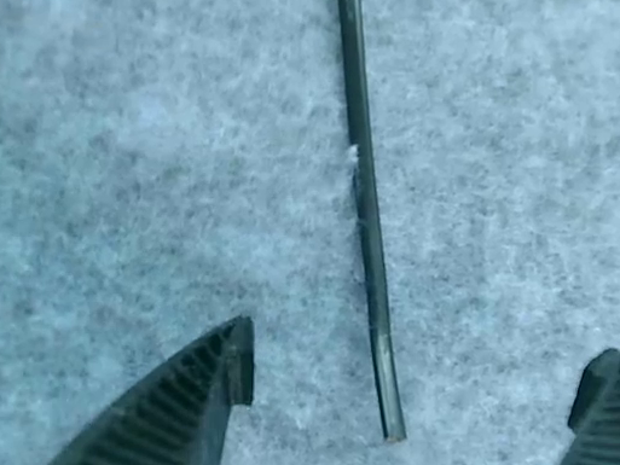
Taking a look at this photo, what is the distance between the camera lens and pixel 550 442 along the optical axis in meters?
0.133

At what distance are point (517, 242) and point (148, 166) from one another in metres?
0.092

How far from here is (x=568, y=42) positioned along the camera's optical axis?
143mm

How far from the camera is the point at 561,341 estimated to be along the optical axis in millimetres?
136

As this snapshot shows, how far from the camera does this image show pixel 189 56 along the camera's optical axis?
0.132m

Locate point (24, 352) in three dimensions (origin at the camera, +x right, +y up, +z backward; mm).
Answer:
(-65, -27, -124)

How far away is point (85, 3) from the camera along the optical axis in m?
0.131

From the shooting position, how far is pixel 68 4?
5.14 inches

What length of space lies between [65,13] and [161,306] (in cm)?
7.4

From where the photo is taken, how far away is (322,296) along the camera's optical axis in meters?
0.131

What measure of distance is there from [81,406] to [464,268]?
0.315 ft

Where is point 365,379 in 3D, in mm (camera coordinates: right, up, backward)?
(13, -35, -131)

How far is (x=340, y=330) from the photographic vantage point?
5.15 inches

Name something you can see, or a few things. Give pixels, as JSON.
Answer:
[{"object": "black cord", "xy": [363, 186]}]

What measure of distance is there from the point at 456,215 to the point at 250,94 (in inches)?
2.31
